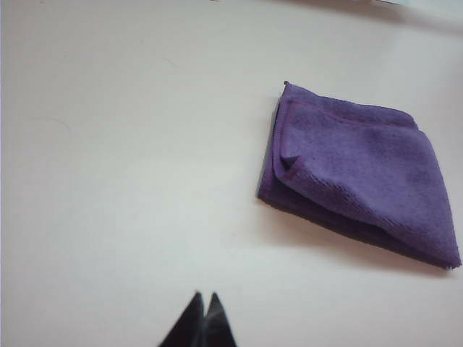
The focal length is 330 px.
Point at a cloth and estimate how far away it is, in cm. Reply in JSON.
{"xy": [362, 174], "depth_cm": 27.0}
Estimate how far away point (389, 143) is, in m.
0.30
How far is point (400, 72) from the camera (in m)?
0.45
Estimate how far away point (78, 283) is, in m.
0.18
